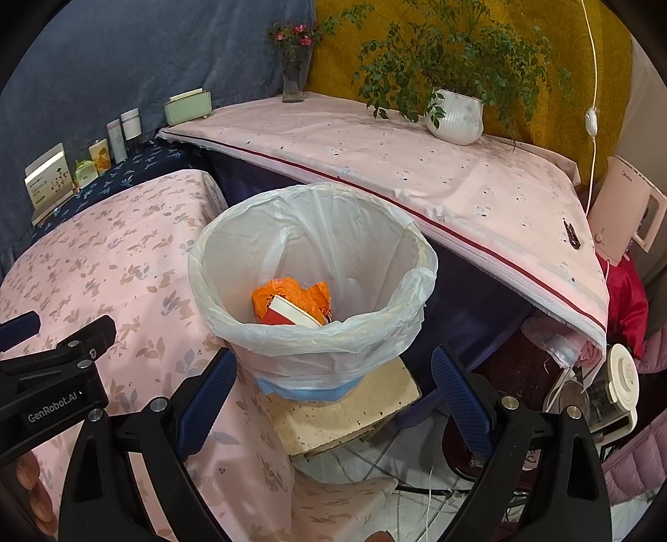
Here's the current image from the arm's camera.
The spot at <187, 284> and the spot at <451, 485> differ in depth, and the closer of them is the spot at <187, 284>.
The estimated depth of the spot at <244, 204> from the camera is 0.31 meters.
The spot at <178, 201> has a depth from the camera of 0.34 meters.
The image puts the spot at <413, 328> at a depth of 0.22 meters.
